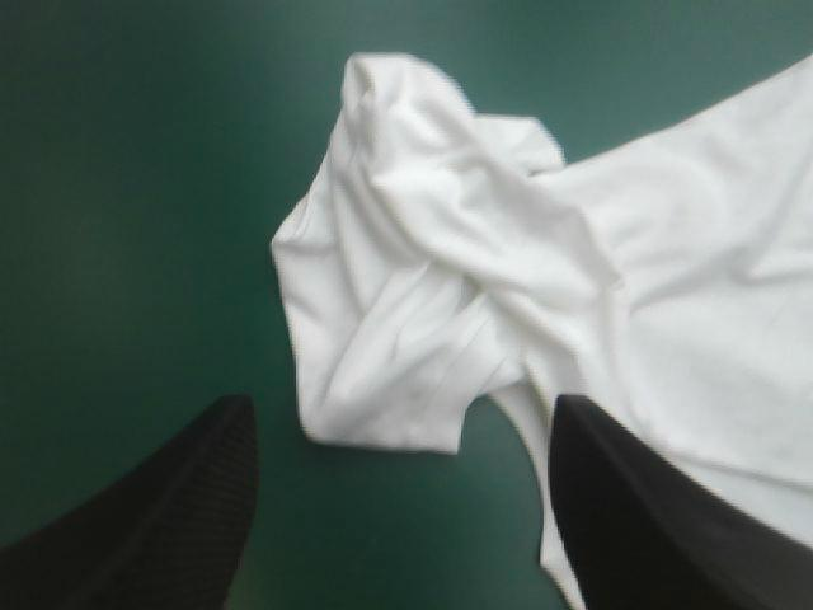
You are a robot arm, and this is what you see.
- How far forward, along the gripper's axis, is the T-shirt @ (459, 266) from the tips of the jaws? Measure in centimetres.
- The T-shirt @ (459, 266): 21.6 centimetres.
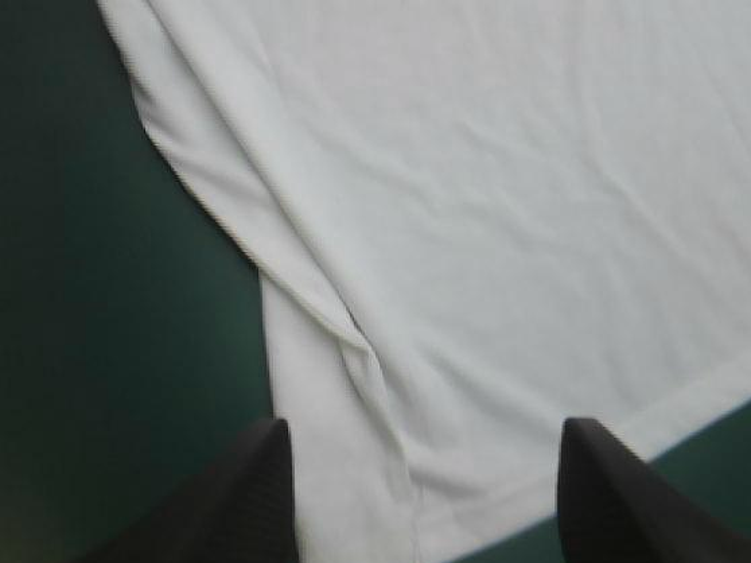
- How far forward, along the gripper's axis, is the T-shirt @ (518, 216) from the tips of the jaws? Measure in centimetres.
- The T-shirt @ (518, 216): 22.7 centimetres.
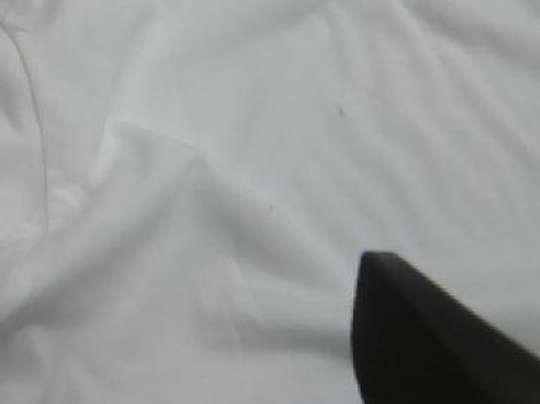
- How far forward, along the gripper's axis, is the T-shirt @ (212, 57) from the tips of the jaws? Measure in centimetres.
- The T-shirt @ (212, 57): 22.6 centimetres.
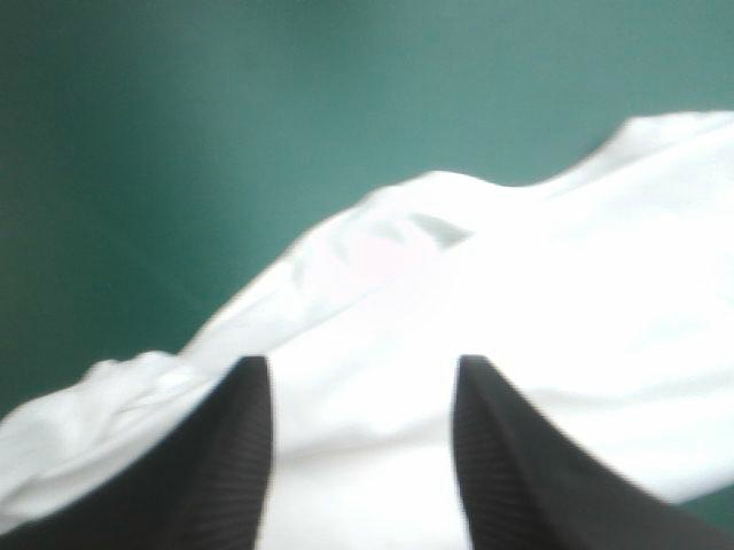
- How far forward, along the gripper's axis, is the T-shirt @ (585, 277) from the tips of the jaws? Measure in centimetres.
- The T-shirt @ (585, 277): 14.2 centimetres.
